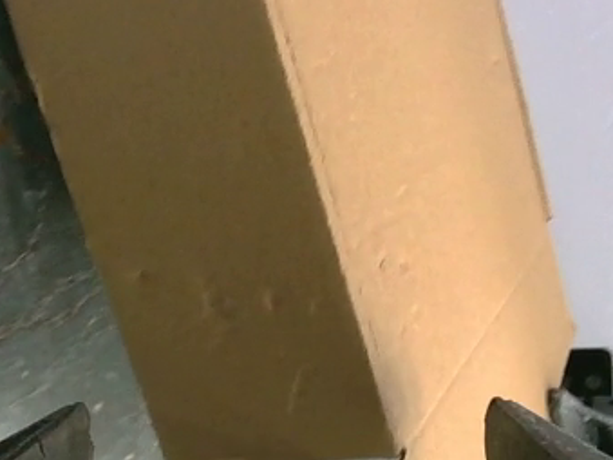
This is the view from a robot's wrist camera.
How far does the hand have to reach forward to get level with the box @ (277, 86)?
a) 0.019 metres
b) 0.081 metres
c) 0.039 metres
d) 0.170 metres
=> c
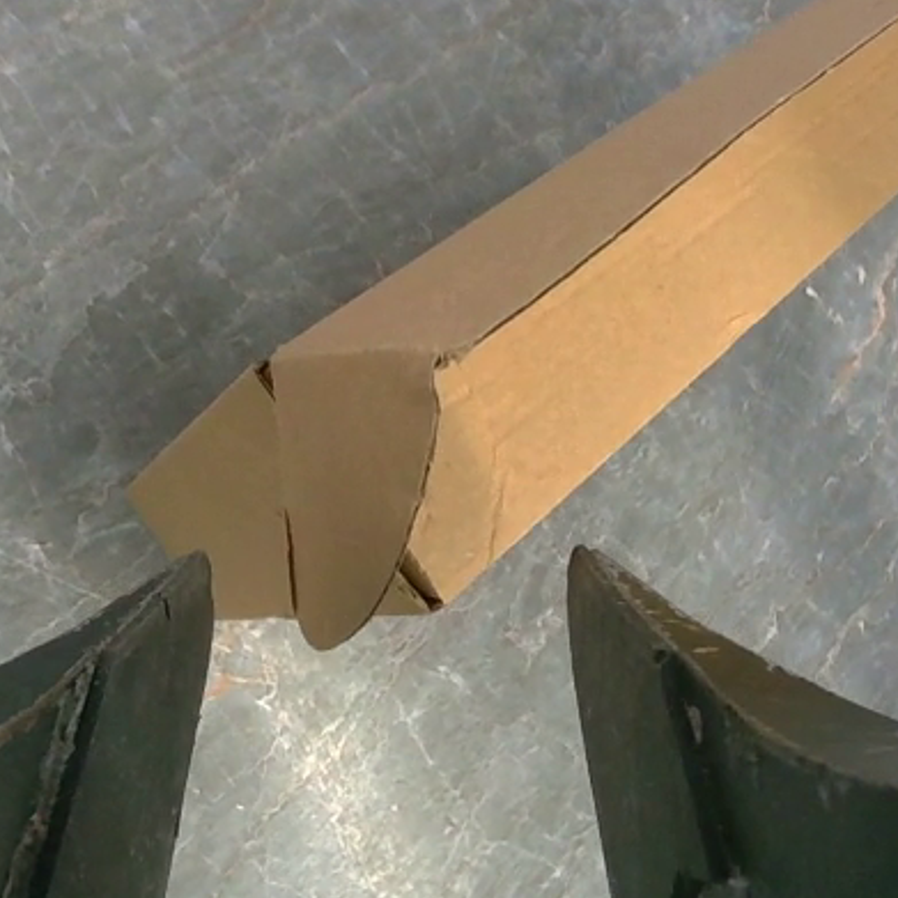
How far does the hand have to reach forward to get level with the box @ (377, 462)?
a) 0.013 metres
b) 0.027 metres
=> a
